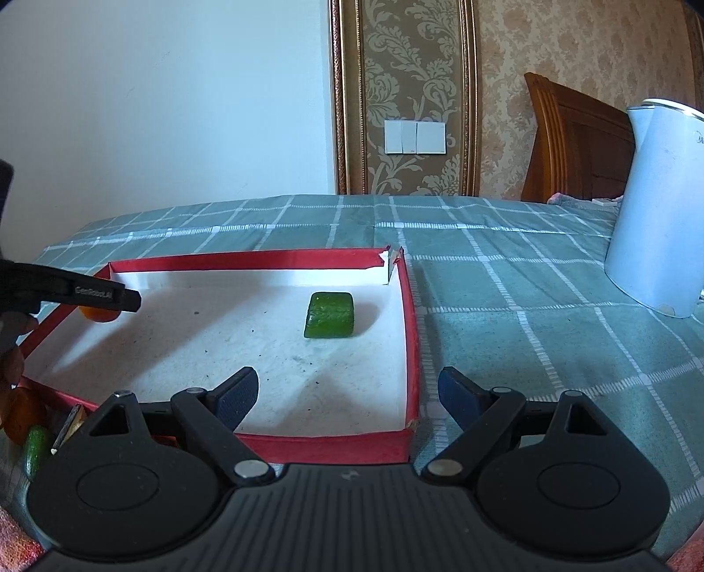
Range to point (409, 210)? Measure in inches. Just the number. 19.9
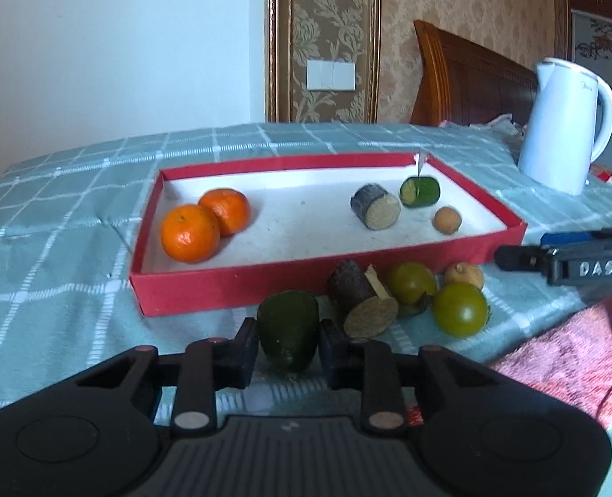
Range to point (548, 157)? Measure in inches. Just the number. 17.6
